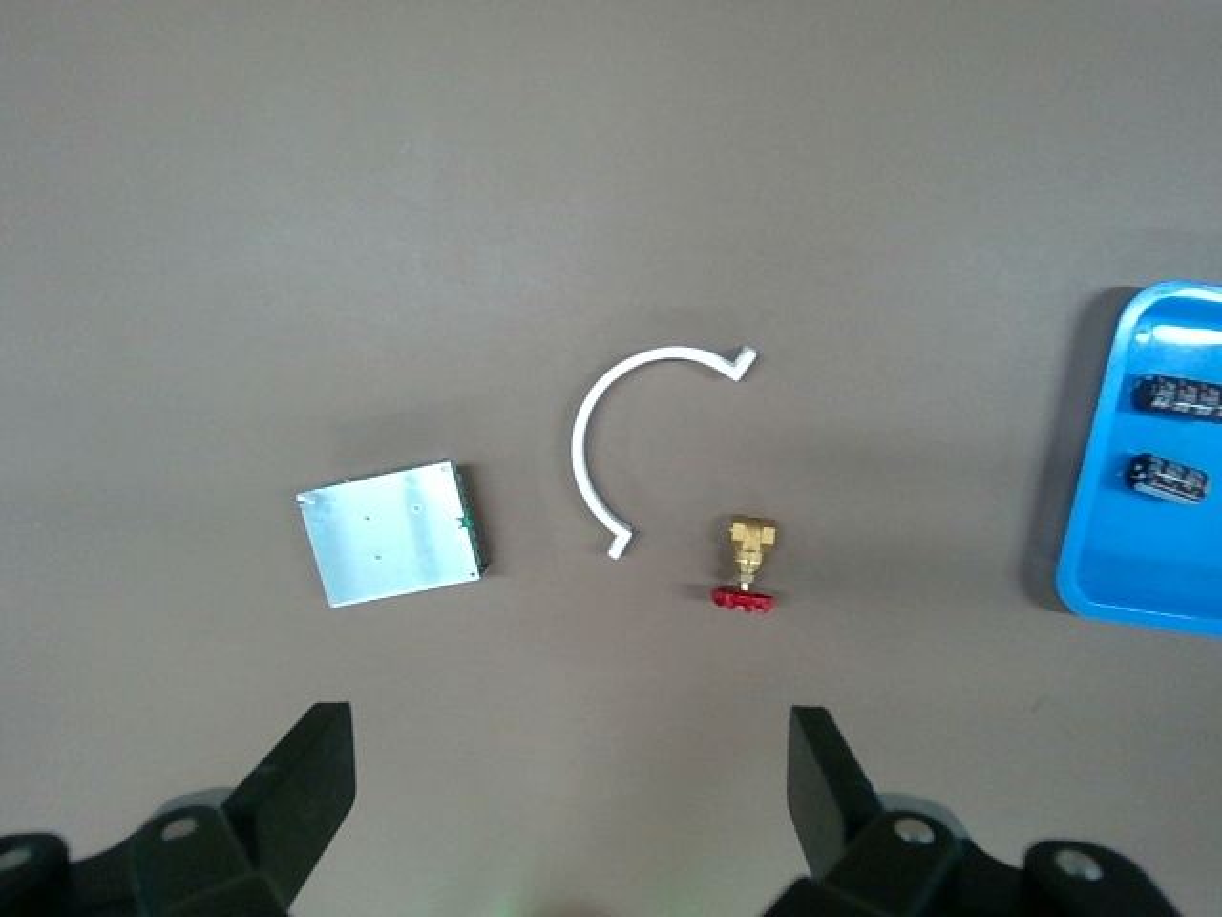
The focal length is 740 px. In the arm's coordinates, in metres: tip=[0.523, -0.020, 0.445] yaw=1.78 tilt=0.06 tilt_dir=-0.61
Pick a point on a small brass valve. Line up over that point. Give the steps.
Small brass valve: pixel (745, 566)
Going straight down, the gripper lands at: (630, 470)
Offset right in the picture: about 0.092 m
Offset up in the picture: about -0.076 m
Picture right, in the arm's axes = (cos(yaw), sin(yaw)) = (cos(1.78), sin(1.78)) = (-0.208, 0.978)
Picture up, in the arm's axes = (-sin(yaw), cos(yaw)) = (-0.978, -0.208)
Move = offset right * picture right + offset up * picture up = 0.092 * (-0.208, 0.978) + (-0.076) * (-0.978, -0.208) = (0.055, 0.106) m
New position = tip + move = (0.523, -0.020) + (0.055, 0.106) = (0.578, 0.086) m
Length of the move = sqrt(0.055^2 + 0.106^2) = 0.119 m
Already lined up (within 0.02 m)? 0.119 >= 0.02, so no
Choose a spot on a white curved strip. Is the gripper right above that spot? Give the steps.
White curved strip: pixel (581, 436)
Going straight down, the gripper lands at: (630, 470)
Offset right in the picture: about -0.037 m
Offset up in the picture: about 0.030 m
Picture right, in the arm's axes = (cos(yaw), sin(yaw)) = (cos(1.78), sin(1.78)) = (-0.208, 0.978)
Picture up, in the arm's axes = (-sin(yaw), cos(yaw)) = (-0.978, -0.208)
Move = offset right * picture right + offset up * picture up = -0.037 * (-0.208, 0.978) + 0.030 * (-0.978, -0.208) = (-0.022, -0.042) m
New position = tip + move = (0.523, -0.020) + (-0.022, -0.042) = (0.501, -0.062) m
Length of the move = sqrt((-0.022)^2 + (-0.042)^2) = 0.047 m
Lined up (within 0.02 m)? 0.047 >= 0.02, so no
